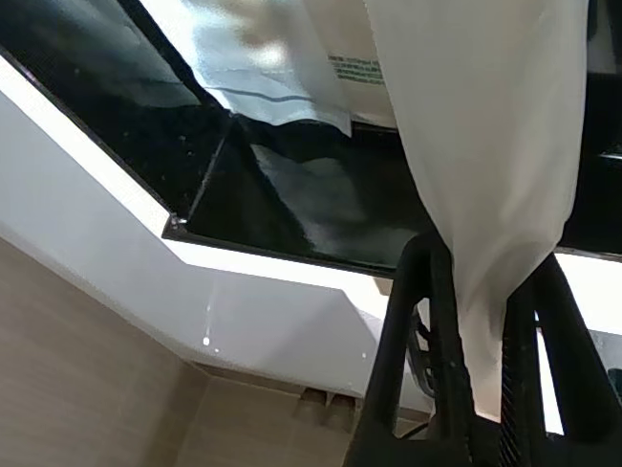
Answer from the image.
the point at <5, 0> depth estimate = 0.13 meters
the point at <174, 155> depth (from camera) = 0.18 meters
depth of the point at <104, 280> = 1.24 meters
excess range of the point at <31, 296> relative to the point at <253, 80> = 1.13 meters
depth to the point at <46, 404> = 1.33 meters
